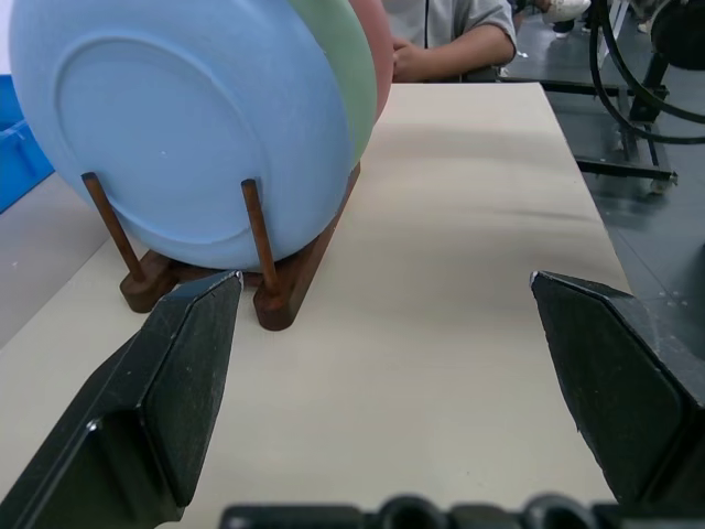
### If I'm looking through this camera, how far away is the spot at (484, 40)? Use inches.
37.1 in

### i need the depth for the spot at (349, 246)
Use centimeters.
33.0 cm

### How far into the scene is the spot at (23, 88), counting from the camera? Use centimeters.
22.6 cm

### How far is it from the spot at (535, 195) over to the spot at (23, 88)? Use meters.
0.362 m

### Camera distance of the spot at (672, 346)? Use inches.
2.6 in

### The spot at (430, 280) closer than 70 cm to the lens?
yep

